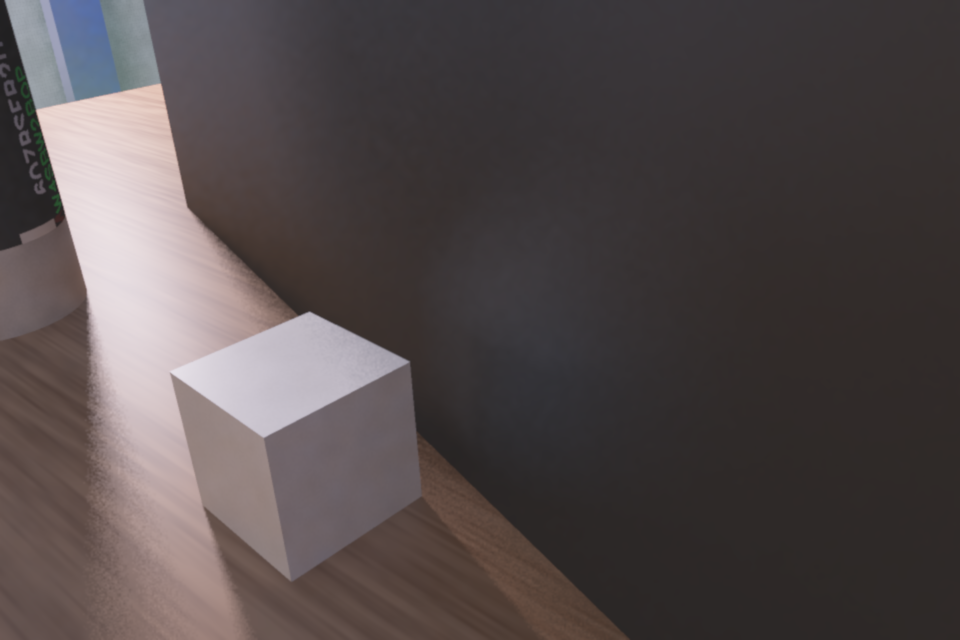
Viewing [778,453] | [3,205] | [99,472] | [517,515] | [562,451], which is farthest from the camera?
[3,205]

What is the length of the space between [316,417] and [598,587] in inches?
3.40

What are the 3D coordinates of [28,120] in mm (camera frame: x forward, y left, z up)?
(359, 194, 86)

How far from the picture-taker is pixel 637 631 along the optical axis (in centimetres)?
20.7

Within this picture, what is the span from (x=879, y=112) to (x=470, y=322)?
13.8cm

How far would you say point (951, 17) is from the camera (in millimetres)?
103

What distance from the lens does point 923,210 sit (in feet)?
0.37

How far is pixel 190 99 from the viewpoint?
0.43m

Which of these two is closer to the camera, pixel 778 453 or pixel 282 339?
pixel 778 453

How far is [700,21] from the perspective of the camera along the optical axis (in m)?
0.14

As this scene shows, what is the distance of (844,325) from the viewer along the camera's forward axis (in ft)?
0.42

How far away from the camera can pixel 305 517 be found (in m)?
0.23

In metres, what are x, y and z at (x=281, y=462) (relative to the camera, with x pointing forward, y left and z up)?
(0.217, 0.052, -0.037)

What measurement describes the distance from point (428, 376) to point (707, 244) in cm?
14.0

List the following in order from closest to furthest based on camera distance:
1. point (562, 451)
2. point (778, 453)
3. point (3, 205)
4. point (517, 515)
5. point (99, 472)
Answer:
point (778, 453), point (562, 451), point (517, 515), point (99, 472), point (3, 205)

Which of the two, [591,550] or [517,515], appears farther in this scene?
[517,515]

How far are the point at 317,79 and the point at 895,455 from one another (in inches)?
8.62

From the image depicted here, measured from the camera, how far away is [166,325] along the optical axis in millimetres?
376

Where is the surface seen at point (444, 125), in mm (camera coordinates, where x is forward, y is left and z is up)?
(217, 9, 51)

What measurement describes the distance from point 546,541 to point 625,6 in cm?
14.6

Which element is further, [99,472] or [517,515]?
[99,472]

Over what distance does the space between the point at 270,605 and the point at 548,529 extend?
7.8 cm

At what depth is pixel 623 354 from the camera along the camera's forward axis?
0.589 ft
